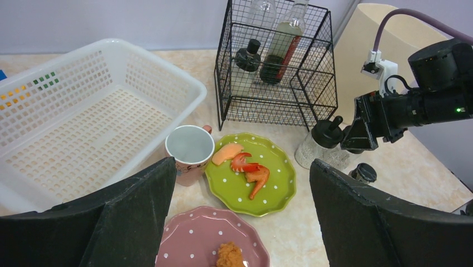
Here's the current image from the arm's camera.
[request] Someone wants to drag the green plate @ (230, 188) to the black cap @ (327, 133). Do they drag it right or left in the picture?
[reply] right
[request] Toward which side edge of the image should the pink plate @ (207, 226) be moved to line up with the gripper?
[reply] right
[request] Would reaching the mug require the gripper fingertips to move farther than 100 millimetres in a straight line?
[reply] yes
